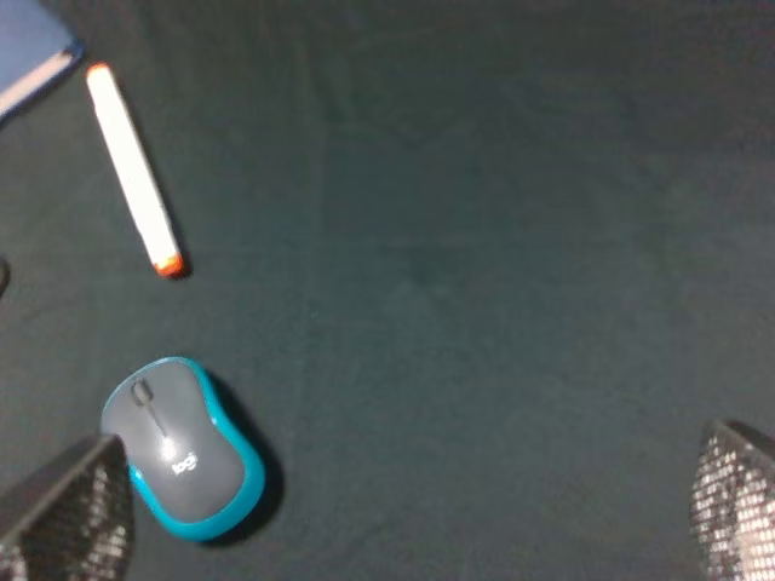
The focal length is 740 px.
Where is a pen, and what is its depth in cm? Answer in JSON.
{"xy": [135, 170], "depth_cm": 43.6}
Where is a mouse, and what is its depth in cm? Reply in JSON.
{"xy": [183, 447], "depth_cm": 35.2}
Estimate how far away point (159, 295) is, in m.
0.418
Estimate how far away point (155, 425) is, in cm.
35.8
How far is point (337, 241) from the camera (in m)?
0.427
